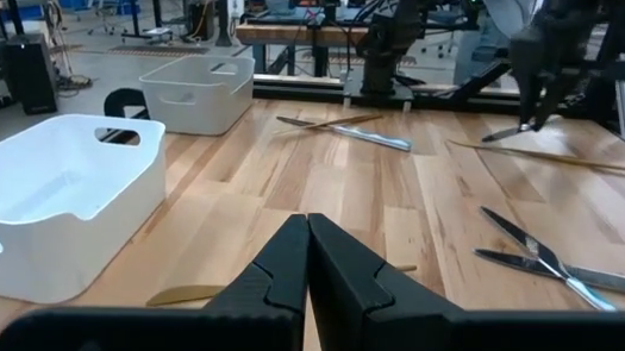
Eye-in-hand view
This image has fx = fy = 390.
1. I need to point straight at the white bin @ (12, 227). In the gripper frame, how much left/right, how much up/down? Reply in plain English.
Aligning the claw with the white bin @ (12, 227) in the tool frame takes 185 mm to the left and 70 mm down.
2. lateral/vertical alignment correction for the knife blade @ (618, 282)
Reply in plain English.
Translate 269 mm to the right and 141 mm down.
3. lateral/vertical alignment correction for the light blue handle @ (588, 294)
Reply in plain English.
Translate 233 mm to the right and 140 mm down.
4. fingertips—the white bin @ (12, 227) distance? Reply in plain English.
235 mm in a straight line.
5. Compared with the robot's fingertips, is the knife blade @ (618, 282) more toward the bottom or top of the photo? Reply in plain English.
The knife blade @ (618, 282) is closer to the bottom edge than the robot's fingertips.
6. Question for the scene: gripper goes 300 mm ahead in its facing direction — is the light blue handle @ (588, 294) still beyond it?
no
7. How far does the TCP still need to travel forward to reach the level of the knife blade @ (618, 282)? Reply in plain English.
Roughly 165 mm.
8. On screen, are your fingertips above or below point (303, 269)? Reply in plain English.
The fingertips appear above point (303, 269) in the 2D image.
